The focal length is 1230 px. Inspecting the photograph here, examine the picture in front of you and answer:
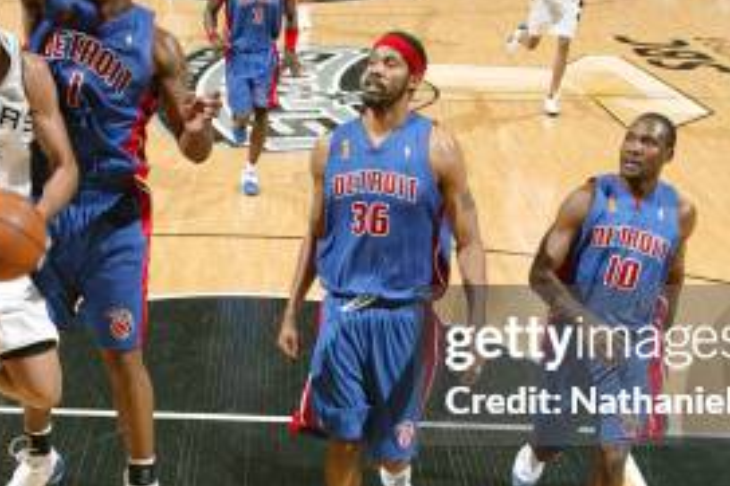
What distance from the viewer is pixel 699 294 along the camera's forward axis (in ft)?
23.6

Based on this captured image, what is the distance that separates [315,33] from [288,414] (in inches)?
356

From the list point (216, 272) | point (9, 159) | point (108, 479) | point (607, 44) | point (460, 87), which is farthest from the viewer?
point (607, 44)

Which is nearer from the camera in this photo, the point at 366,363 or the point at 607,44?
the point at 366,363

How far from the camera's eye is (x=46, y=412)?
13.4 ft

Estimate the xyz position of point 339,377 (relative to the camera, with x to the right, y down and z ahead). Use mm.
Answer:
(-84, 424, 3922)

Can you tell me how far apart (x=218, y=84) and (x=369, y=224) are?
7433 millimetres

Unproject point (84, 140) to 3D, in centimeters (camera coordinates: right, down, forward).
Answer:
(-92, -33, 394)

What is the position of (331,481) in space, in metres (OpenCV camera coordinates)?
(-0.11, 0.78, 4.06)

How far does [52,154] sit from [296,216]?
4.53 metres

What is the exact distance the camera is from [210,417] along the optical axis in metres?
5.38

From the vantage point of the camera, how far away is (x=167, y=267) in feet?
23.2

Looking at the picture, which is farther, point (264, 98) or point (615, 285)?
point (264, 98)

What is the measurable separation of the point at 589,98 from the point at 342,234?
804 centimetres

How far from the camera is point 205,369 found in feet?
19.2

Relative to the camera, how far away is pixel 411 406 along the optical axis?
13.2ft

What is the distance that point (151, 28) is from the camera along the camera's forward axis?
394cm

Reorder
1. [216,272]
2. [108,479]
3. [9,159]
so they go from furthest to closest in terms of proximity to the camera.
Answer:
[216,272] → [108,479] → [9,159]

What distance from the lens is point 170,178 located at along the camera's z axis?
882 cm

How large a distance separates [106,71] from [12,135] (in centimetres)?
45

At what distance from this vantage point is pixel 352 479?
13.3 feet

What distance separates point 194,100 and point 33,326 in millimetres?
862

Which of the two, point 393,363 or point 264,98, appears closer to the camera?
point 393,363
